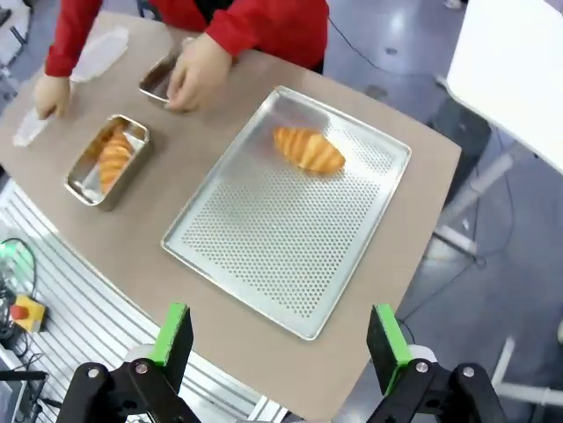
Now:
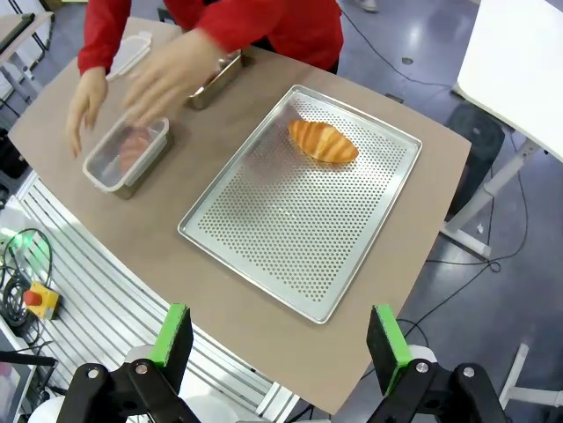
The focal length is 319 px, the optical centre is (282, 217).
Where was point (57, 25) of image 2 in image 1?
[36, 17]
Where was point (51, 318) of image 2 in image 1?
[39, 330]
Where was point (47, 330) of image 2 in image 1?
[35, 342]
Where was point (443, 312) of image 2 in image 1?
[429, 307]
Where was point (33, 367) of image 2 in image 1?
[25, 382]
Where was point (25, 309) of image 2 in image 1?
[12, 322]
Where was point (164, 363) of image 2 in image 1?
on the gripper
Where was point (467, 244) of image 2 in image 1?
[453, 240]
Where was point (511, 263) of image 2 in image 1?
[497, 259]
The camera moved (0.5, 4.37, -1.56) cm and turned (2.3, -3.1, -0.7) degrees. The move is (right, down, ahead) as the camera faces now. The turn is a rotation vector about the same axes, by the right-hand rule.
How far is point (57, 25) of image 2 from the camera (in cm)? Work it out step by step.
In image 1: (36, 17)
Lens distortion: too large to triangulate
Estimated depth ~ 260.3 cm
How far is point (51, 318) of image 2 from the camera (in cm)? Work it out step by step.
In image 1: (39, 330)
Lens distortion: too large to triangulate
Estimated depth ~ 64.5 cm
